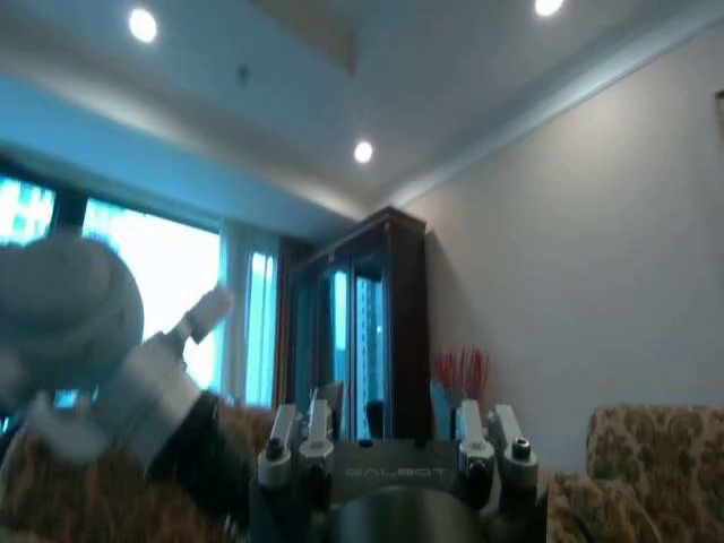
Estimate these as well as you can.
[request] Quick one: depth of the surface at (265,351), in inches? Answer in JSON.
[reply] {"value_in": 160.9}
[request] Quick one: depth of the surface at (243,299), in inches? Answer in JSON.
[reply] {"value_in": 155.9}
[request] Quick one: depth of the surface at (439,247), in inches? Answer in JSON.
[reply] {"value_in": 116.4}
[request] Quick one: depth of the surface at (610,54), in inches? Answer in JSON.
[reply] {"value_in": 83.5}
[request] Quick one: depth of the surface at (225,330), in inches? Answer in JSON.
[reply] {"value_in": 145.9}
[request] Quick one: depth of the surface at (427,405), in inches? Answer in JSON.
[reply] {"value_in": 103.6}
